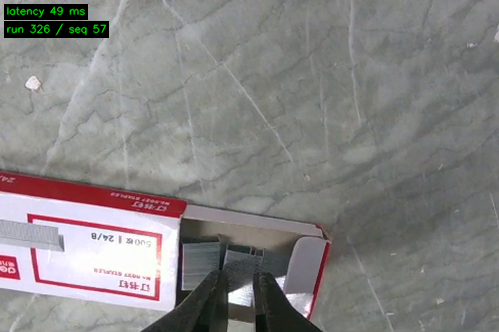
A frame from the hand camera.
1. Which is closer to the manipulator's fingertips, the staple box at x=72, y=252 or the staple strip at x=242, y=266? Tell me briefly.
It would be the staple strip.
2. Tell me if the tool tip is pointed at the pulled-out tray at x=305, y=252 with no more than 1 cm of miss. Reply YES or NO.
NO.
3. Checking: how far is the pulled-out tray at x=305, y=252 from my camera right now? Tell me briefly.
Roughly 14.4 cm.
